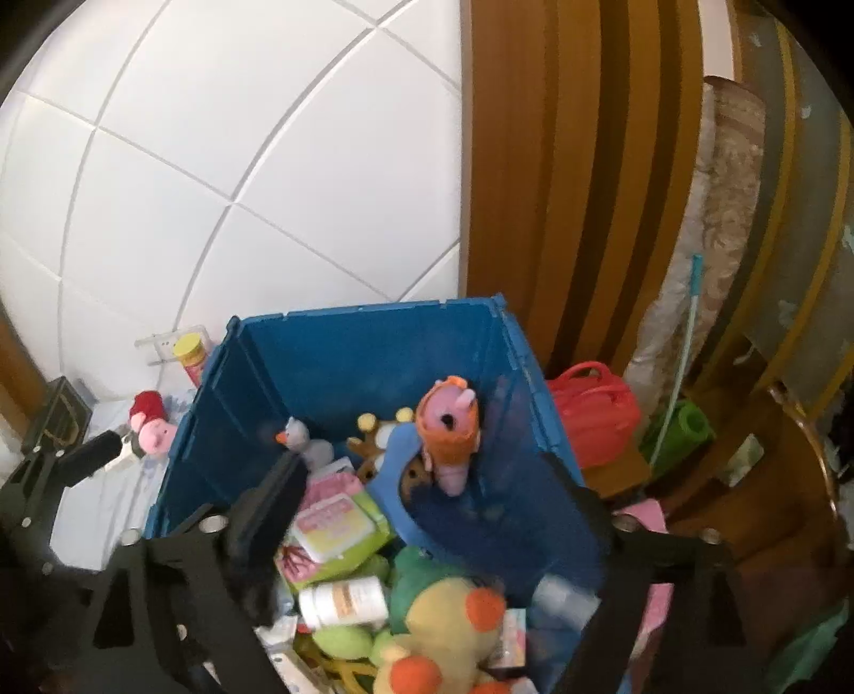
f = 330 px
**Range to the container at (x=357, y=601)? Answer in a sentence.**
From the lens, the container at (x=357, y=601) is about 24.1 centimeters away.

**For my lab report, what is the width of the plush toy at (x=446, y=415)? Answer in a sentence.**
Width-wise, the plush toy at (x=446, y=415) comes in at 8.2 centimeters.

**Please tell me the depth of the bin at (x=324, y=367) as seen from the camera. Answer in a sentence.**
Relative to the camera, the bin at (x=324, y=367) sits at a depth of 51.0 centimeters.

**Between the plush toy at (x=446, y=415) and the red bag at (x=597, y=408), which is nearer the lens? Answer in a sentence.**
Looking at the red bag at (x=597, y=408) and the plush toy at (x=446, y=415), what sits nearer the lens is the plush toy.

